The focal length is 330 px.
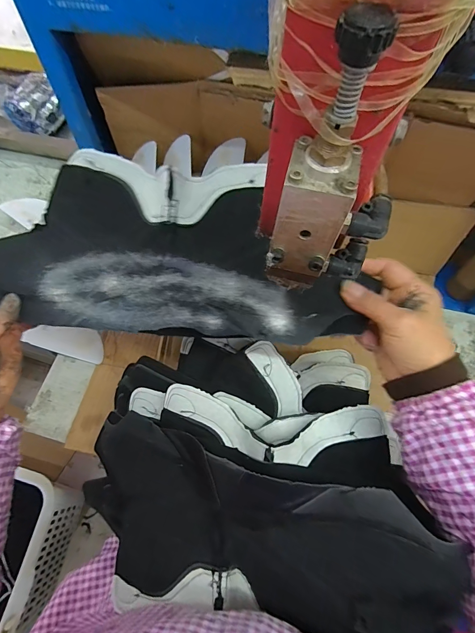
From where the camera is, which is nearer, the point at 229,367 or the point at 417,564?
the point at 417,564

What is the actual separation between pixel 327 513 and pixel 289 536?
41mm

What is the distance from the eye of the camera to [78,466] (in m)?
0.770

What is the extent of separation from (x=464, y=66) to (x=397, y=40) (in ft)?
0.626

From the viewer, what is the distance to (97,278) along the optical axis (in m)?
0.322

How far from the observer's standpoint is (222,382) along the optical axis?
0.381 m

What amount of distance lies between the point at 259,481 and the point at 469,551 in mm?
169

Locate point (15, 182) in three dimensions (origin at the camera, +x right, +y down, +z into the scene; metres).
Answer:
(-0.437, -0.261, 0.640)

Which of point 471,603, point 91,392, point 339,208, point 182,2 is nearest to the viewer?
point 339,208

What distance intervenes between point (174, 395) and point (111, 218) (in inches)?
7.94

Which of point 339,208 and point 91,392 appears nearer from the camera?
point 339,208

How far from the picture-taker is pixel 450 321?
570 mm

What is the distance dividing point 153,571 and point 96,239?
1.144 ft

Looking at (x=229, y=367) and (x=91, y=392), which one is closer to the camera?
(x=229, y=367)

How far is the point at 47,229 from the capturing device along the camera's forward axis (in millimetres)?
327

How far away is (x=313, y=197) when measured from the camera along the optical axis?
165 mm

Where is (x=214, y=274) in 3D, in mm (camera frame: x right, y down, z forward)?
(-25, -41, 337)

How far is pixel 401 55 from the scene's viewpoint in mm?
137

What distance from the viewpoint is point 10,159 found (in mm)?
669

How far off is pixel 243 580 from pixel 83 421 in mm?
298

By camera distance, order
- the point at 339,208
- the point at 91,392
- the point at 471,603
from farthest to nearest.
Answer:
the point at 91,392 > the point at 471,603 > the point at 339,208

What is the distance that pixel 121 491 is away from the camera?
1.233 ft

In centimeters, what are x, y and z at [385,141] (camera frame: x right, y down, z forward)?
(7.2, -8.5, 17.3)
